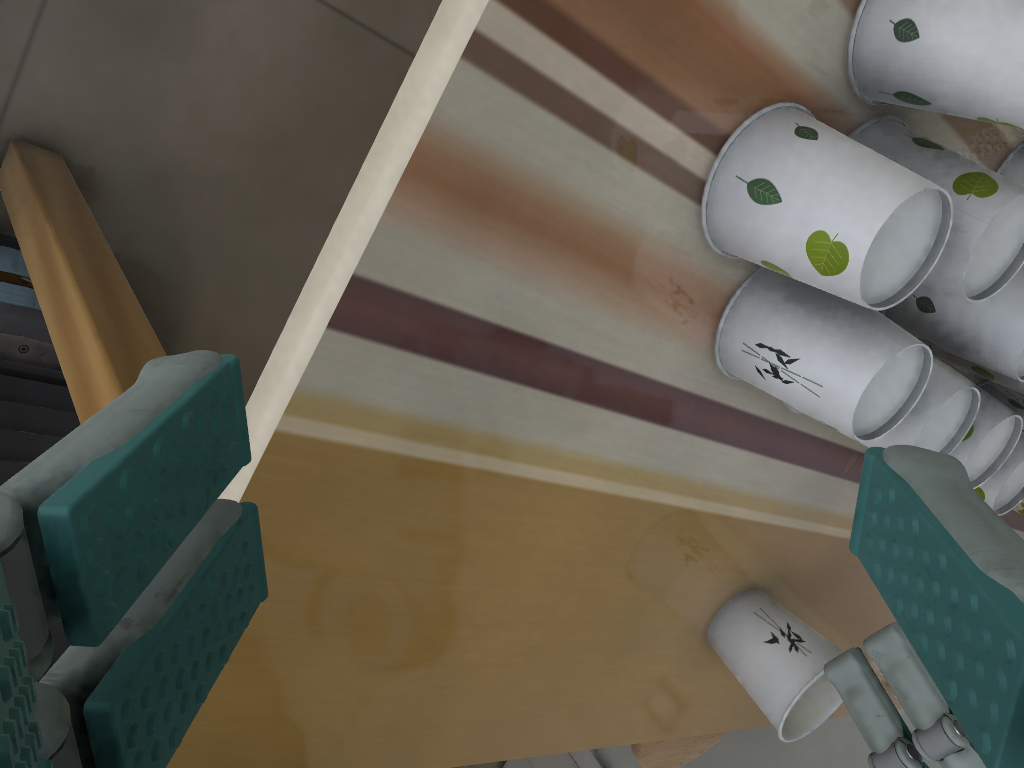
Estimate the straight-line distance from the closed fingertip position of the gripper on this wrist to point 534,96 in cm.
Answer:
21.3

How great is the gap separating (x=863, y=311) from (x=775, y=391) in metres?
0.055

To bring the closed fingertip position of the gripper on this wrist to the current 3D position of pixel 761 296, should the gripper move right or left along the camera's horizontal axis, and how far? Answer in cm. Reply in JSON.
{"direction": "right", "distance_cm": 11.4}

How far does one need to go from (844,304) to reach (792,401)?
51 millimetres

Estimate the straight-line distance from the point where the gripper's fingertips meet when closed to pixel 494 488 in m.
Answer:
0.273

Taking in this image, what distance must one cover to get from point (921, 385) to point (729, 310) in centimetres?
9.5

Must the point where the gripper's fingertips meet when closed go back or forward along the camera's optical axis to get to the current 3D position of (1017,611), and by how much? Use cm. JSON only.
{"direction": "back", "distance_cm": 3.6}

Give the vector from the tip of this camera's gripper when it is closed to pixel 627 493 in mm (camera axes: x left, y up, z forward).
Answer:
(-56, -38, 331)

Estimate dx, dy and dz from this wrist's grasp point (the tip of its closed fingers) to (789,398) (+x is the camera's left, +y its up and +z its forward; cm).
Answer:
(-12.7, 1.3, 28.4)

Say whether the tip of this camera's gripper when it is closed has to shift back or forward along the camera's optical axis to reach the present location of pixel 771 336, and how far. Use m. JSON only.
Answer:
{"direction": "forward", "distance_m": 0.278}

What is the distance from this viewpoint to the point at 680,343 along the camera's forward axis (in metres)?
0.421

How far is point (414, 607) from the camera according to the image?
0.415m

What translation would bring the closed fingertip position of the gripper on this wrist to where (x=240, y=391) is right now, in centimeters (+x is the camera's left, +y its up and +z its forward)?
(4.8, 1.9, 0.2)

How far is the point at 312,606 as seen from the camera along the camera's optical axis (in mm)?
377

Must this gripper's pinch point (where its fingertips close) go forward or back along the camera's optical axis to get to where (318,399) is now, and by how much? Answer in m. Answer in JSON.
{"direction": "forward", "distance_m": 0.192}

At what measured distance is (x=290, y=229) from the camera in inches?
43.44

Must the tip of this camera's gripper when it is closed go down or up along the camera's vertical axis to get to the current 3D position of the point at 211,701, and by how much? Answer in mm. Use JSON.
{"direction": "down", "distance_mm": 116}

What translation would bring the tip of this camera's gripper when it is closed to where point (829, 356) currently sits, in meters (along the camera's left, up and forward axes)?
(-0.137, 0.033, 0.259)

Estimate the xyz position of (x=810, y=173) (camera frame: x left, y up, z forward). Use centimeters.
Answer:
(-11.8, 8.3, 34.4)

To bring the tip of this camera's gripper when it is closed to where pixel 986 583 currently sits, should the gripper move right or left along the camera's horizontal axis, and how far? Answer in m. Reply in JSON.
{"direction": "right", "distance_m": 0.049}
